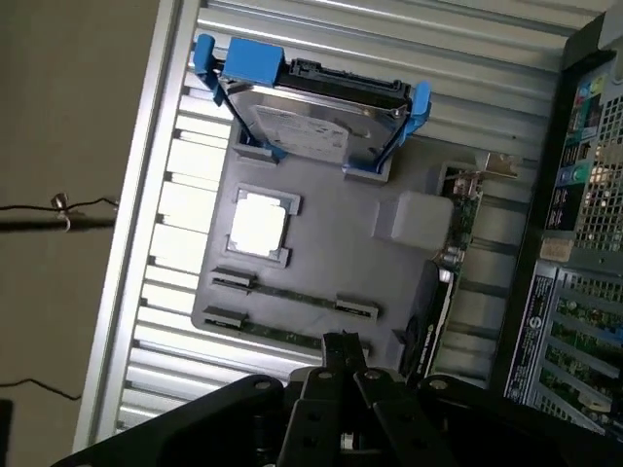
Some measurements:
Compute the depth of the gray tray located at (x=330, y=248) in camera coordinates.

33.7 cm

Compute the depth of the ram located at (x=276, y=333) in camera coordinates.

33.9 cm

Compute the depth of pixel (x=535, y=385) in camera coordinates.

31.9 cm

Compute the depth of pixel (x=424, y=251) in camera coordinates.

33.4 cm

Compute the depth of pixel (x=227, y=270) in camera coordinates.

33.2 cm

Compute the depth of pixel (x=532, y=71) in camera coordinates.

33.6 cm

